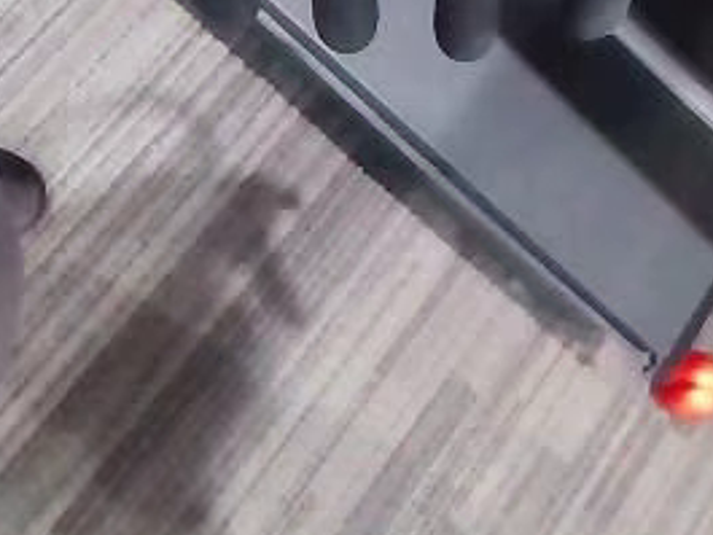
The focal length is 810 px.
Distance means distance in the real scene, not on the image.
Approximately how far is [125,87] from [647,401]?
1.543ft

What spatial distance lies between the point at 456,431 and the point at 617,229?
0.212m

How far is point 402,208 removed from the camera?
2.022ft

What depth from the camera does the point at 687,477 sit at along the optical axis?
67.5 cm

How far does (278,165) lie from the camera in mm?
595

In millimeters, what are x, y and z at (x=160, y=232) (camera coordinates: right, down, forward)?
(-133, -25, 578)

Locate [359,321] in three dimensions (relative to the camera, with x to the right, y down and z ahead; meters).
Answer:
(0.004, 0.039, 0.609)

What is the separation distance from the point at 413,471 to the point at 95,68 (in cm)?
36.3

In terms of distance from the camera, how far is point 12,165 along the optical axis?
54.5cm

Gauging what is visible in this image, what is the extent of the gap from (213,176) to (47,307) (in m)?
0.138

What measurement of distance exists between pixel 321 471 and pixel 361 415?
49 millimetres

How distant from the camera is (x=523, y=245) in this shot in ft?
1.608

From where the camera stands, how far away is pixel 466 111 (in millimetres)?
480

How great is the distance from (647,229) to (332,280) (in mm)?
227

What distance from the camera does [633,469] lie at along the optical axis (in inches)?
26.06

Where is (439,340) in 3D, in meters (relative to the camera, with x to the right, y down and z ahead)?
(0.065, 0.055, 0.623)

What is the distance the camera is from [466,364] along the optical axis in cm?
62.7

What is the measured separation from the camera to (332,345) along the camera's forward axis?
605 mm

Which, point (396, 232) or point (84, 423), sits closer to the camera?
point (84, 423)
